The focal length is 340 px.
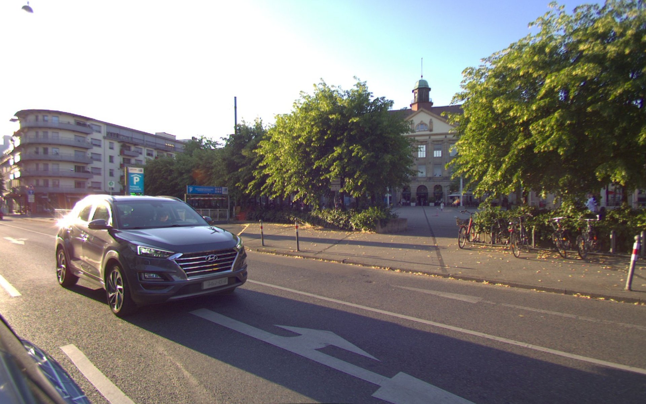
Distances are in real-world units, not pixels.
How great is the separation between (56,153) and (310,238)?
2632 inches

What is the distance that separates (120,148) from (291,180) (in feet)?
220

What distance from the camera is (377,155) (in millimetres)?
16394

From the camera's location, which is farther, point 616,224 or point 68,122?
point 68,122

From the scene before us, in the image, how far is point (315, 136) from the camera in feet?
58.6

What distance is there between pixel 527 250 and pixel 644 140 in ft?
13.3

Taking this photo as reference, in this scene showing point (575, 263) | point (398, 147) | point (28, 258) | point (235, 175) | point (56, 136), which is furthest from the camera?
point (56, 136)

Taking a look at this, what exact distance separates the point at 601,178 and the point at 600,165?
345 millimetres

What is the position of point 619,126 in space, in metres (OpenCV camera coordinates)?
(7.82, -1.87, 8.71)

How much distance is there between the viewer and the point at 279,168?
69.6 ft

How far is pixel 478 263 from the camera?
8.43 m

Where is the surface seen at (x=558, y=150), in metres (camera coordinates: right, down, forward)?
(6.96, -1.41, 9.74)

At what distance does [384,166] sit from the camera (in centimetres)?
1558

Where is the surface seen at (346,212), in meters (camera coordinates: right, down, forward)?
(1.59, 0.64, 19.07)

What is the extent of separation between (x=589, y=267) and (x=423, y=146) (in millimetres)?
9445

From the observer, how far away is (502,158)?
1059 cm

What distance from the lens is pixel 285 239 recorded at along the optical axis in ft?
47.0

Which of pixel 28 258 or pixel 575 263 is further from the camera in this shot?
pixel 28 258

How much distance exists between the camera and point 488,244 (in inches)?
435

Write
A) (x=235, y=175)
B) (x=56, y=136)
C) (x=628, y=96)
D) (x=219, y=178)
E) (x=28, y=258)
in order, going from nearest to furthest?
(x=628, y=96) < (x=28, y=258) < (x=235, y=175) < (x=219, y=178) < (x=56, y=136)

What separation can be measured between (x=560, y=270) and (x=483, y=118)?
5.38 metres

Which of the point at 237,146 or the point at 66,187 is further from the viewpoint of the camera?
the point at 66,187

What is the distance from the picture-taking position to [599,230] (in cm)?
924
